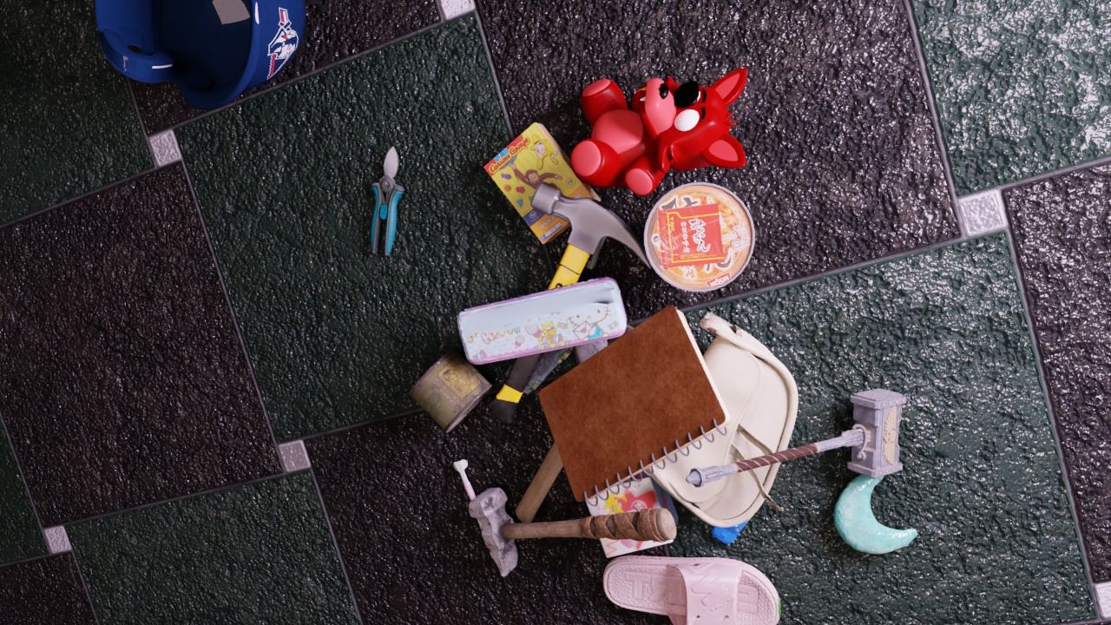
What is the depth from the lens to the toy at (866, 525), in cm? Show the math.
Edges: (851, 481), (893, 550)
Real size across the view ≈ 10.3 cm
Size in the image = √((893 - 851)² + (550 - 481)²) = 81 px
Focal length ≈ 800 px
Depth = focal length · real size / size in the image = 800 · 10.3 / 81 = 101.7 cm
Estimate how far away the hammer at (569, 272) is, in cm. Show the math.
Edges: (554, 185), (505, 423)
Real size across the view ≈ 31.4 cm
Size in the image = √((554 - 505)² + (423 - 185)²) = 243 px
Depth = focal length · real size / size in the image = 800 · 31.4 / 243 = 103.4 cm
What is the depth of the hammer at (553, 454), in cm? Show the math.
Edges: (593, 342), (527, 522)
Real size across the view ≈ 25.9 cm
Size in the image = √((593 - 527)² + (522 - 342)²) = 192 px
Depth = focal length · real size / size in the image = 800 · 25.9 / 192 = 107.9 cm
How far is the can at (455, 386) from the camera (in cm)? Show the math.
Edges: (473, 365), (426, 412)
Real size across the view ≈ 9.0 cm
Size in the image = √((473 - 426)² + (412 - 365)²) = 66 px
Depth = focal length · real size / size in the image = 800 · 9.0 / 66 = 109.1 cm
